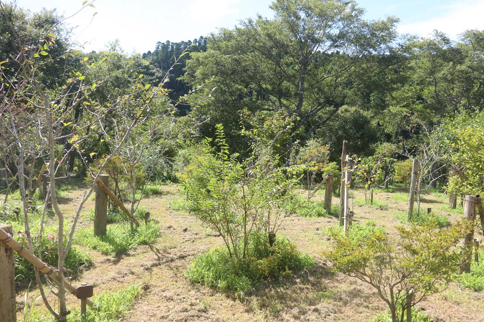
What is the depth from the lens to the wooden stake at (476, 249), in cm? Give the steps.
Edges: (476, 239), (476, 262)
Actual size across the line of sight: about 34.8 cm
Apparent size = 262 - 239 = 23 px
Focal length: about 320 px
Distance from the camera = focal length * actual size / apparent size = 320 * 34.8 / 23 = 484.2 cm
